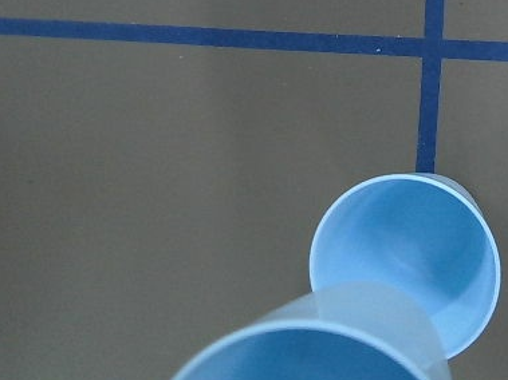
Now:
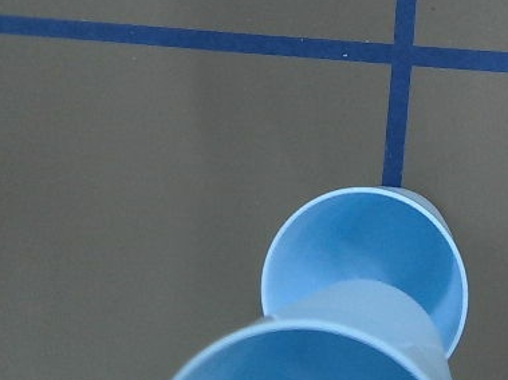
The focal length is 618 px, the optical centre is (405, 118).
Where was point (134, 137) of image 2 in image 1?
[182, 131]
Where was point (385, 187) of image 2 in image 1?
[419, 174]
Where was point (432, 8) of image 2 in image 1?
[460, 3]
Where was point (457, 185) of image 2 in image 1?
[488, 171]
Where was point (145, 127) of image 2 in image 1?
[192, 122]
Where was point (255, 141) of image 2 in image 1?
[295, 133]
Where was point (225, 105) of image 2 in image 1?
[266, 99]
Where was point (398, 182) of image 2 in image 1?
[431, 168]
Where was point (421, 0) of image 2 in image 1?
out of view
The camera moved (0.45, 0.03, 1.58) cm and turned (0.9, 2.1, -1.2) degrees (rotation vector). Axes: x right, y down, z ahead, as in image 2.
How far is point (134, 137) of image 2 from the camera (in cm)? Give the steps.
Match in image 1: (182, 131)
Lens distortion: small
Without the rotation = (182, 131) rotated by (-0.9, -2.1, 1.2) degrees = (156, 136)
Shift in x = 156 - 134 = 22 px
Pixels from centre = 156 - 405 = -249 px
Depth = (focal length × move right - pixels from centre × move ahead) / shift = (618 × 0.45 - (-249) × 1.58) / 22 = (278.1 - (-393.42)) / 22 = 671.52 / 22 = 30.5 cm
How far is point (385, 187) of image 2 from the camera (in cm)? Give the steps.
Match in image 1: (419, 174)
Lens distortion: small
Without the rotation = (419, 174) rotated by (-0.9, -2.1, 1.2) degrees = (395, 184)
Shift in x = 395 - 385 = 10 px
Pixels from centre = 395 - 405 = -10 px
Depth = (focal length × move right - pixels from centre × move ahead) / shift = (618 × 0.45 - (-10) × 1.58) / 10 = (278.1 - (-15.8)) / 10 = 293.9 / 10 = 29.4 cm
